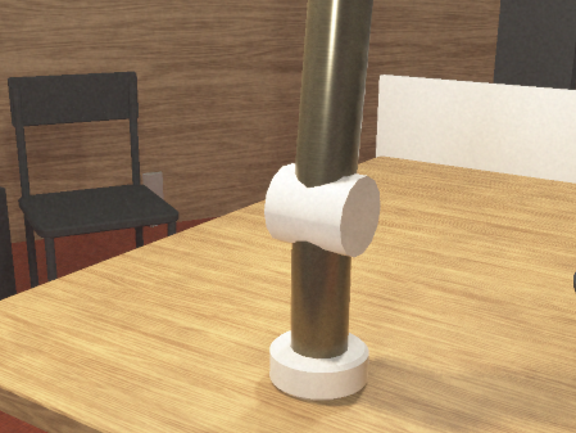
(1) From this vantage point, how far off is pixel (50, 279)?
Solution: Close to 2.407 meters.
(2) Looking at this photo, is pixel (330, 310) or pixel (239, 235) farther from where the picture was taken?
Solution: Pixel (239, 235), by depth.
(3) From the viewpoint of this shot, is pixel (316, 288) under 0.3 meters away?
Solution: no
(4) What is the distance between the camera and pixel (304, 152)?
Solution: Roughly 0.709 meters.
